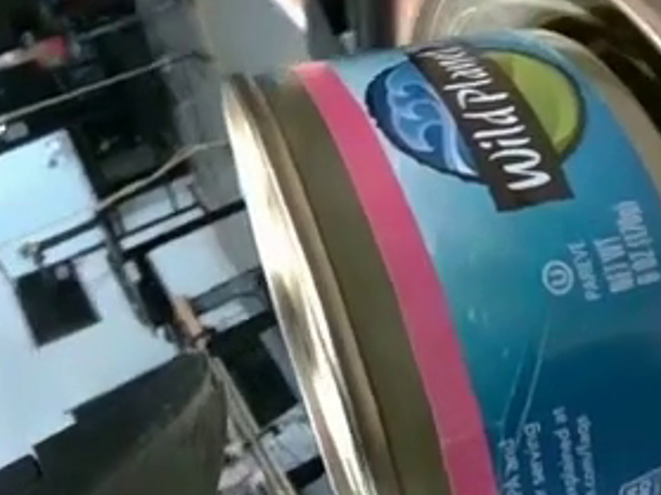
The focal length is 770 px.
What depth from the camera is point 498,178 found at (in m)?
0.083

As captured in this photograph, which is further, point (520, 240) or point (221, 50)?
point (221, 50)

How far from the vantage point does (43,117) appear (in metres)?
4.036

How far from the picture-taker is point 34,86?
3.923 meters

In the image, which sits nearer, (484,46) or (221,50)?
(484,46)

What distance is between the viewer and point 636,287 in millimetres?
81

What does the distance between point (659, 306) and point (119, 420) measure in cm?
6.0

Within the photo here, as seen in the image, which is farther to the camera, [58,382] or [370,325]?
[58,382]

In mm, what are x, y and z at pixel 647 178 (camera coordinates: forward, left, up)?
(85, -36, 8)

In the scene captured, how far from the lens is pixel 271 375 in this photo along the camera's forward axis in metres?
3.698

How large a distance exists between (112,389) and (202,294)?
0.759 metres

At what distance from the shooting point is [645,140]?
87 millimetres

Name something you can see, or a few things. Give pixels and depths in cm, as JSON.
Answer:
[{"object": "top tin", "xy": [512, 323], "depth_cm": 7.8}]

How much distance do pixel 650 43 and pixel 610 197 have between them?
2.4 cm

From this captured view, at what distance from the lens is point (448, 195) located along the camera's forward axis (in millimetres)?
82

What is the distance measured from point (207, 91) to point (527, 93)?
4.265m

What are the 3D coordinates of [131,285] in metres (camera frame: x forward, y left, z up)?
(3.857, 0.973, -0.188)

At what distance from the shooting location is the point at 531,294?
0.079m
